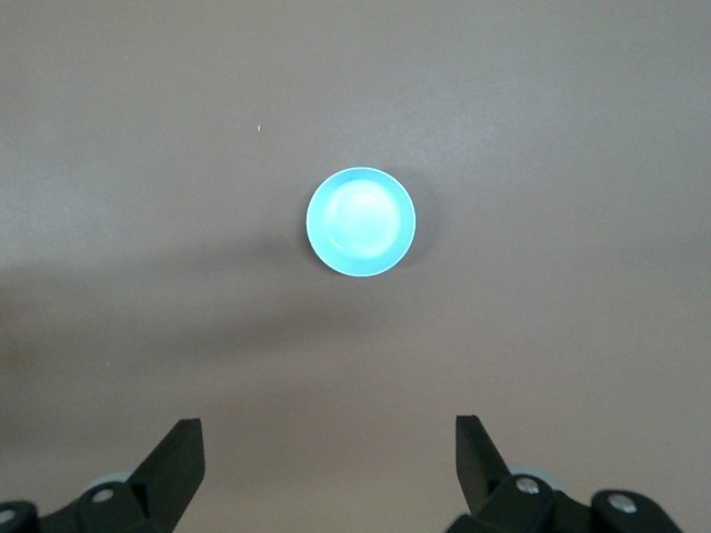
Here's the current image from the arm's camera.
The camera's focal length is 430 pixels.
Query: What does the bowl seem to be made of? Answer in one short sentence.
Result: It seems to be made of smooth plastic, though it could be glazed ceramic.
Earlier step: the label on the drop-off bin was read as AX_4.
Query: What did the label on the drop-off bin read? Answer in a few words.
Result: AX_4
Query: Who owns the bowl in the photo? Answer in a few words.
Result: Can't tell from the photo
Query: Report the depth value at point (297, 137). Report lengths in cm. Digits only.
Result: 49.8
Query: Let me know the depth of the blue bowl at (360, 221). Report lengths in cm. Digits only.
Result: 51.2
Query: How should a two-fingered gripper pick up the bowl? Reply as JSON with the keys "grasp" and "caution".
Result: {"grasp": "pinch the rim with one finger inside and one outside", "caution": "close gently and keep it level while lifting"}
